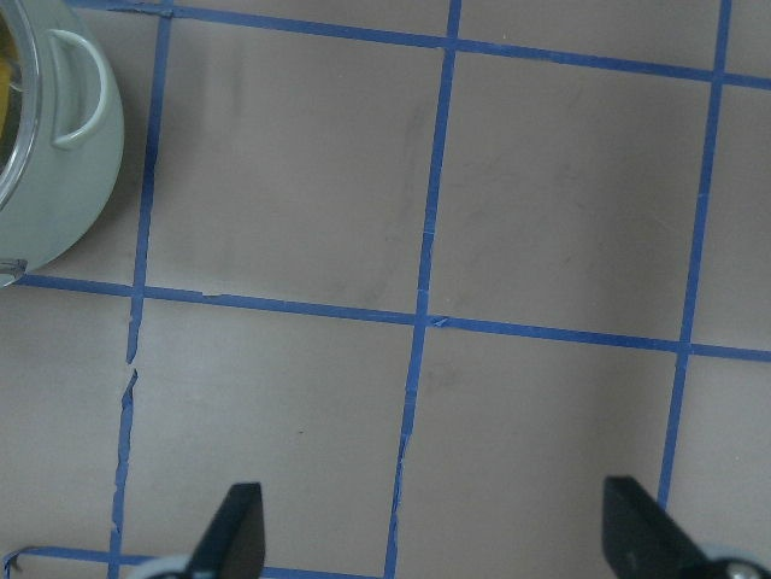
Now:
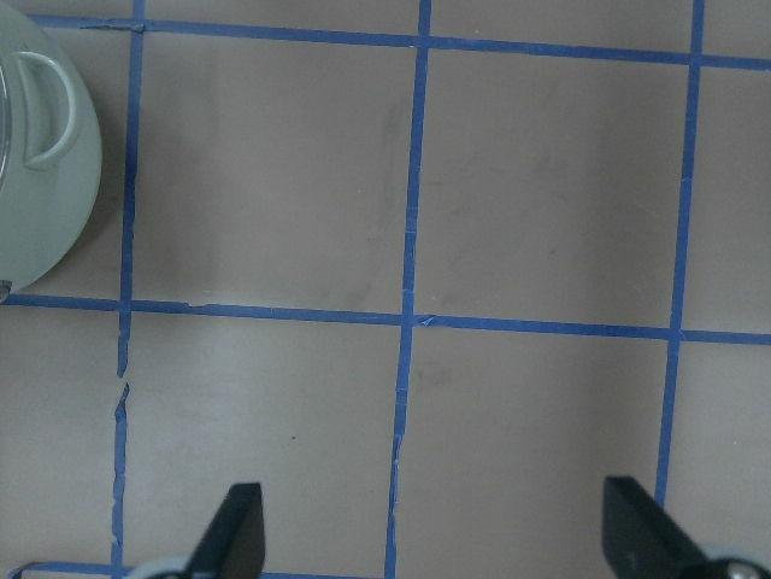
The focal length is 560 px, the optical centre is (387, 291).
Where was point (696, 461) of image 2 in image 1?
[699, 474]
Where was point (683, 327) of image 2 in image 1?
[693, 341]
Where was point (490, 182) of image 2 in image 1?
[510, 187]
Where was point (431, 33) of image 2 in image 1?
[459, 35]
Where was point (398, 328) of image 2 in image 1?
[411, 328]
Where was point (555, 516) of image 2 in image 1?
[557, 523]
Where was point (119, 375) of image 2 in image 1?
[128, 361]
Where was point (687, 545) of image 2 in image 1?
on the gripper
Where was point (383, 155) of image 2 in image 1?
[405, 154]
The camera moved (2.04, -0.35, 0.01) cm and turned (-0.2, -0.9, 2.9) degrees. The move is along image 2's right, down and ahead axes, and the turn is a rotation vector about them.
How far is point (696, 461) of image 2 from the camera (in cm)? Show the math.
Same point in image 1: (699, 474)
Lens distortion: small
Without the rotation = (699, 474) rotated by (0.2, 0.9, -2.9) degrees = (719, 457)
Disparity in x = 719 - 696 = 23 px
Pixels from centre = 719 - 387 = 332 px
Depth = (focal length × move right - pixels from centre × move ahead) / disparity = (560 × 2.04 - 332 × 0.01) / 23 = (1142.4 - 3.32) / 23 = 1139.08 / 23 = 49.5 cm
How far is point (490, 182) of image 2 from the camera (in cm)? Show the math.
Same point in image 1: (510, 187)
Lens distortion: small
Without the rotation = (510, 187) rotated by (0.2, 0.9, -2.9) degrees = (514, 178)
Disparity in x = 514 - 490 = 24 px
Pixels from centre = 514 - 387 = 127 px
Depth = (focal length × move right - pixels from centre × move ahead) / disparity = (560 × 2.04 - 127 × 0.01) / 24 = (1142.4 - 1.27) / 24 = 1141.13 / 24 = 47.5 cm
